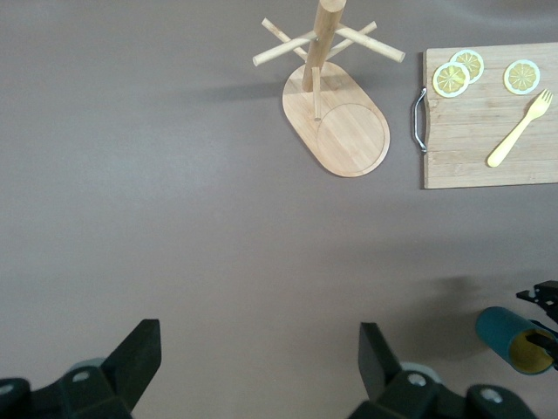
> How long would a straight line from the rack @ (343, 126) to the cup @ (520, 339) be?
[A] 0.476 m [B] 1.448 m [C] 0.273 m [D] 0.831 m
A
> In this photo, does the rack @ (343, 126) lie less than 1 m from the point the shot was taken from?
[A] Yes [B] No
A
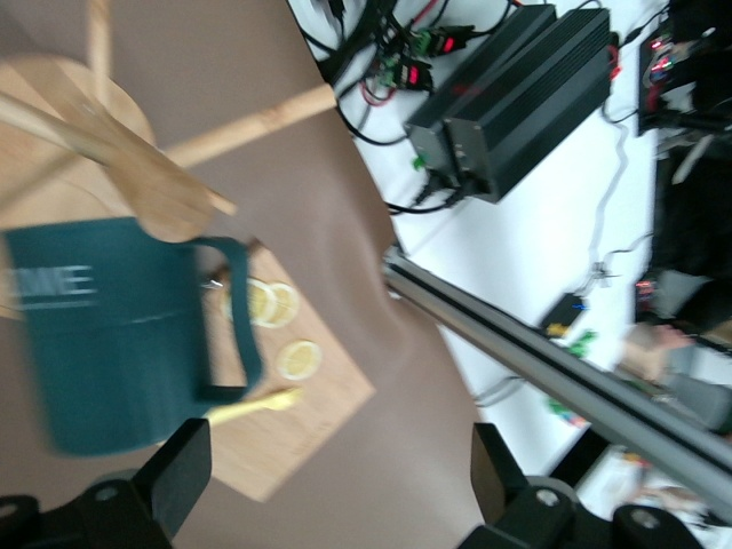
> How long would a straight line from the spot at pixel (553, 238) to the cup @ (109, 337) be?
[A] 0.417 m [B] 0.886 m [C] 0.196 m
B
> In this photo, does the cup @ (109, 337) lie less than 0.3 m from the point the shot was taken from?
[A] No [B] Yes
B
